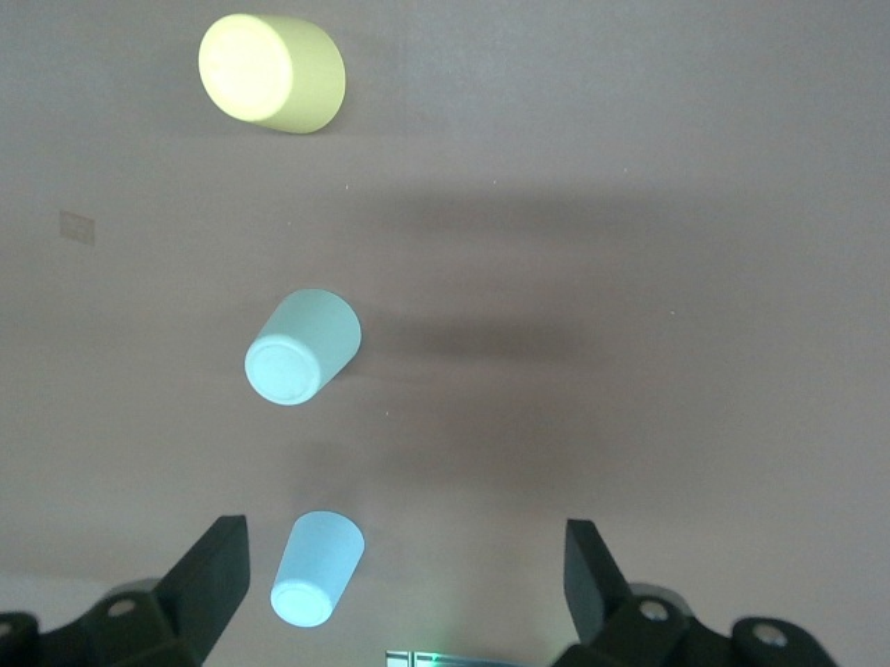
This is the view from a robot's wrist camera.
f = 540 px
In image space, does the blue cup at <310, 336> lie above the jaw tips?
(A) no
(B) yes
(B)
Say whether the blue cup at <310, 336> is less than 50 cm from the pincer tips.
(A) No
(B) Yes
(B)
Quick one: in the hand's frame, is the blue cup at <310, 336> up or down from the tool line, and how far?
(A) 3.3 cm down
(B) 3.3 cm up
(B)
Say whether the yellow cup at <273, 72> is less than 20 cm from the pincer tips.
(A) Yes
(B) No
(B)
